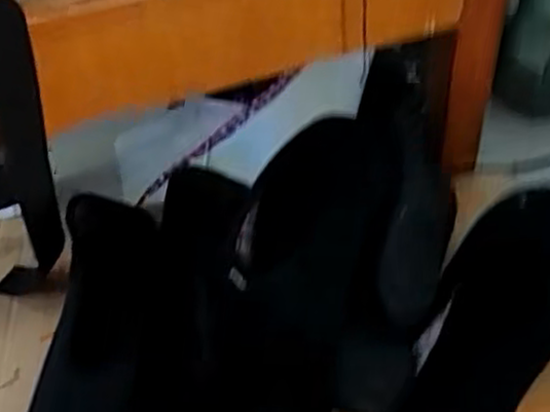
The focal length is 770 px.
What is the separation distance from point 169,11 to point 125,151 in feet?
2.360

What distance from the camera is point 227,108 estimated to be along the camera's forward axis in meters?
1.079

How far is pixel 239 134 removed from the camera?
105.7cm

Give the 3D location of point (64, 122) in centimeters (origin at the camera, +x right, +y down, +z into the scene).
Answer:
(-15.2, -6.0, 54.5)

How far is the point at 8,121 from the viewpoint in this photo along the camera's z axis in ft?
1.683

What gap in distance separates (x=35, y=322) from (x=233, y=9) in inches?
12.47

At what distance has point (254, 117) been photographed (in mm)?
1053

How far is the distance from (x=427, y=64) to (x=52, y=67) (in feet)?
2.082

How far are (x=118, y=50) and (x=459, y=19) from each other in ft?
0.879

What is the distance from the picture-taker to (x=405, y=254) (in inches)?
22.19

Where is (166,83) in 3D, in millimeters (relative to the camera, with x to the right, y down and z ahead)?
(-79, -89, 551)

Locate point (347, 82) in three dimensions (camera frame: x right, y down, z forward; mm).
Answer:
(97, -166, 1023)

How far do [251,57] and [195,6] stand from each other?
6.8cm

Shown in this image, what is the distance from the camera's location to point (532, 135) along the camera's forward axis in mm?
1185

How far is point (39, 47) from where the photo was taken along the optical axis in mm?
487

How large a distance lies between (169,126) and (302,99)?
0.240 m

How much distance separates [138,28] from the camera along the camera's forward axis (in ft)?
1.639

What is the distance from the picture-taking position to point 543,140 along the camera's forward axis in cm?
117.8
